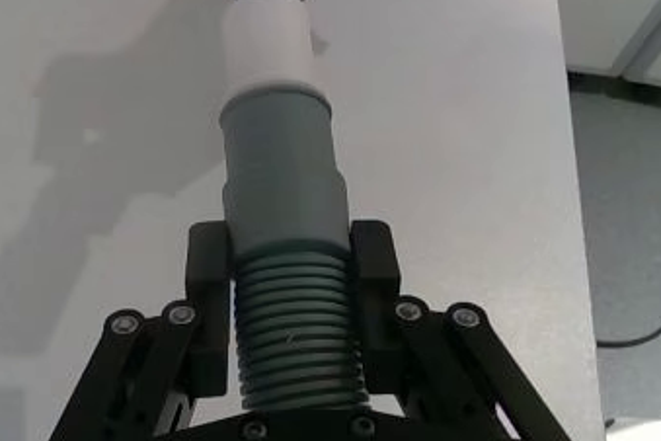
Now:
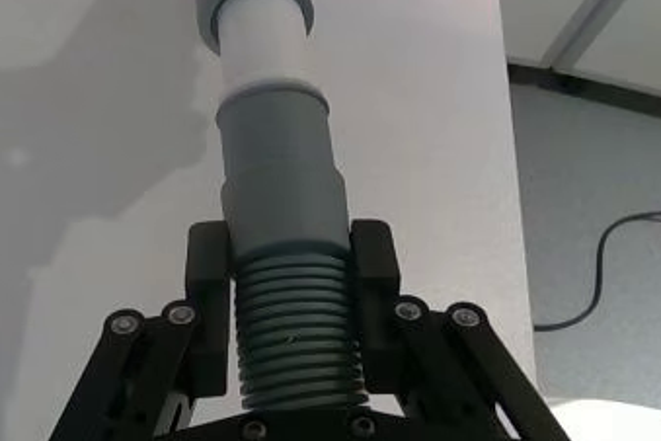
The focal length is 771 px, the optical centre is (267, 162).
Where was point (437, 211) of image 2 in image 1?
[493, 221]
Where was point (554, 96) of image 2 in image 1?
[625, 105]
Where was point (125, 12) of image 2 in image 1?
[177, 22]
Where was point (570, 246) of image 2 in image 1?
[643, 260]
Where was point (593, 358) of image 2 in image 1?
out of view
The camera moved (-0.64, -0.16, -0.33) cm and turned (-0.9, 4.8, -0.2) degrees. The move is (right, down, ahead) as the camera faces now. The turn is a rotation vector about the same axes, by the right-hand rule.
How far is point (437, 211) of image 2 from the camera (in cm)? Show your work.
Same point in image 1: (493, 221)
Lens distortion: small
With the camera's turn undone = (493, 221) rotated by (0.9, -4.8, 0.2) degrees = (424, 208)
Shift in x = 424 - 437 = -13 px
Pixels from centre = 424 - 267 = 157 px
Depth = (focal length * move right - pixels from centre * move ahead) / shift = (771 * (-0.64) - 157 * (-0.33)) / (-13) = (-493.44 - (-51.81)) / (-13) = -441.63 / (-13) = 34.0 cm
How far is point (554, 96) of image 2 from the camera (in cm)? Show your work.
Same point in image 1: (625, 105)
Lens distortion: small
With the camera's turn undone = (625, 105) rotated by (0.9, -4.8, 0.2) degrees = (550, 96)
Shift in x = 550 - 554 = -4 px, too small to triangulate
Estimated depth ≈ 142.4 cm
